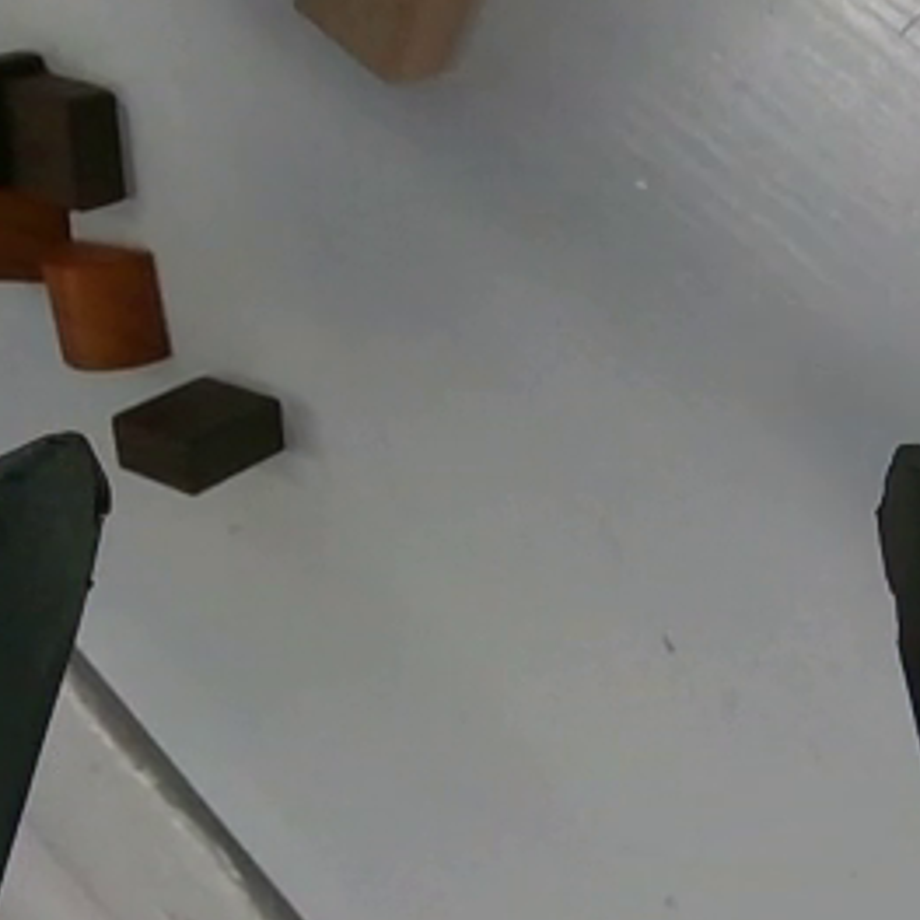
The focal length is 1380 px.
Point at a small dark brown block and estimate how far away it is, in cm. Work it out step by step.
Location: (208, 428)
Edge pixels: (126, 468), (276, 401)
Size in pixels = sqrt((276 - 126)^2 + (468 - 401)^2) = 164 px
Actual size: about 4.0 cm
Distance = focal length * actual size / size in pixels = 1380 * 4.0 / 164 = 33.7 cm
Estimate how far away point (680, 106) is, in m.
0.242
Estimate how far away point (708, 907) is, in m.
0.300
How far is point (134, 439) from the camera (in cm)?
33.2
